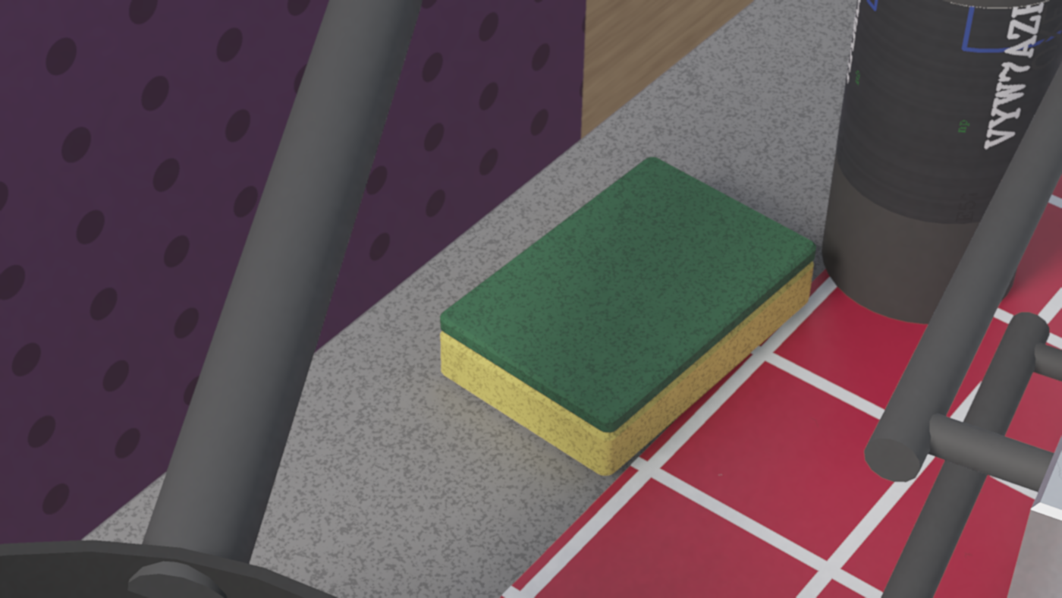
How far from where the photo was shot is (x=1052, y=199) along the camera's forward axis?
67.1cm

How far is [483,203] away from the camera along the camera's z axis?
4.049ft

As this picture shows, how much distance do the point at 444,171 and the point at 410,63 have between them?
0.094 meters

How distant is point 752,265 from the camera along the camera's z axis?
61.0 cm

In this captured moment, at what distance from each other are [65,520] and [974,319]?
0.711 meters

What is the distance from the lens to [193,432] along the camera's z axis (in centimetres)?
42.9

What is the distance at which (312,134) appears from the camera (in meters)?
0.475

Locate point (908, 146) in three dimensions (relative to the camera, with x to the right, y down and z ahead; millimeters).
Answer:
(106, -43, 586)

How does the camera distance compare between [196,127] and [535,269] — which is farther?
[196,127]

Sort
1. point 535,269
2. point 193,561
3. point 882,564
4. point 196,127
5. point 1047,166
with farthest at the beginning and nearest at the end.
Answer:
point 196,127
point 535,269
point 882,564
point 1047,166
point 193,561

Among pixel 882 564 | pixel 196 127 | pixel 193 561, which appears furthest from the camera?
pixel 196 127

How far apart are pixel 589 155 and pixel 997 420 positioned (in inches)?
8.10

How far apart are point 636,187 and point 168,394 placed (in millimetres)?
484

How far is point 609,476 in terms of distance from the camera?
58.1cm

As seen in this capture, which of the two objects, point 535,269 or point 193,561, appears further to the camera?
point 535,269

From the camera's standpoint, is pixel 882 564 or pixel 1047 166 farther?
pixel 882 564

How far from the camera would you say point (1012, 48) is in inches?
22.01

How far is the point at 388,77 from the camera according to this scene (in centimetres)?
49.3

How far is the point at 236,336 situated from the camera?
1.450 feet

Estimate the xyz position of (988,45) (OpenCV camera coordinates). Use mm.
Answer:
(122, -67, 558)

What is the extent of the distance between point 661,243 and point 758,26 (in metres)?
0.152

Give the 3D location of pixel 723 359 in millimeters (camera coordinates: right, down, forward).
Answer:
(55, 17, 601)

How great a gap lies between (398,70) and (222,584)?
0.145m
